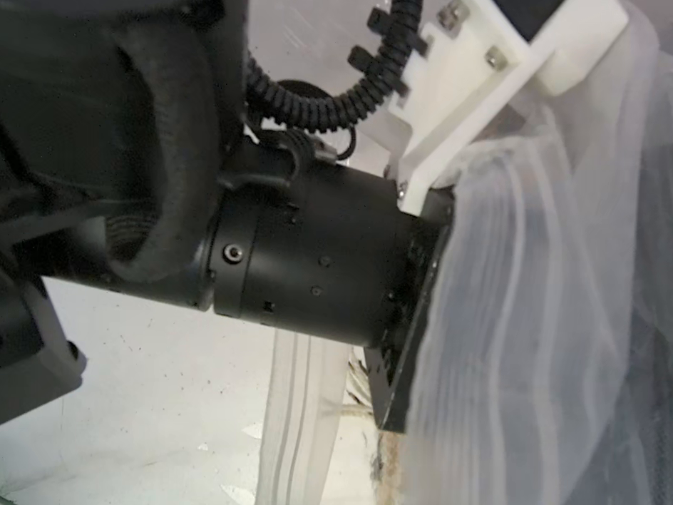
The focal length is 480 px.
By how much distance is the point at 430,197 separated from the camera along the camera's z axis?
5.65 inches

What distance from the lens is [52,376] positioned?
0.144m

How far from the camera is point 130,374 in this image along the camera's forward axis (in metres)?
0.422

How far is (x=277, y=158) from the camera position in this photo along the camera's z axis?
14.7 centimetres

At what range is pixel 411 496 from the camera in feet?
0.295

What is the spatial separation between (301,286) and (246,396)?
0.824 feet

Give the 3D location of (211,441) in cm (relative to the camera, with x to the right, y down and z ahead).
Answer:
(-9.3, 13.7, 38.5)

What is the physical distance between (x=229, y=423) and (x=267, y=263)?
266 mm

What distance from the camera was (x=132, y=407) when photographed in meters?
0.417

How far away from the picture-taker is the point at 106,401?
16.81 inches

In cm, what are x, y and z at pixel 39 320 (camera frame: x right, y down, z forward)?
(-7.5, 1.7, 13.8)

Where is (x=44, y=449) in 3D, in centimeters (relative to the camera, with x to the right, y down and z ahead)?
(-24.1, 15.6, 44.5)

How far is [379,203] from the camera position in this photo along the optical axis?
15.3 cm

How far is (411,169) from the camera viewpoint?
148mm

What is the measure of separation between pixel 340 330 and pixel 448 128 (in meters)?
0.069
